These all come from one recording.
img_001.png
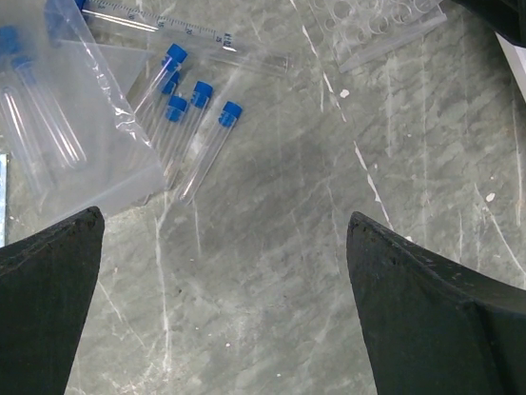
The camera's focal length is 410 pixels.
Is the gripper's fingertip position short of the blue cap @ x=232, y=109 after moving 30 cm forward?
No.

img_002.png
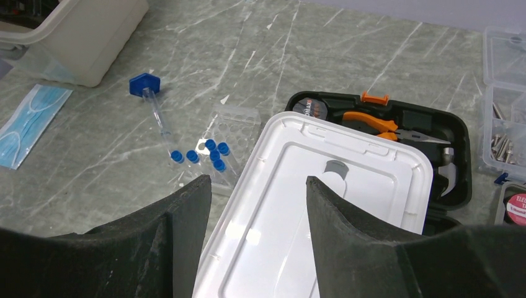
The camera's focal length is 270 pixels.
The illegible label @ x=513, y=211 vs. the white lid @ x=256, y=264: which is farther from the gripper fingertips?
illegible label

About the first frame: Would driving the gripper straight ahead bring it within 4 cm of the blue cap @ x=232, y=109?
No.

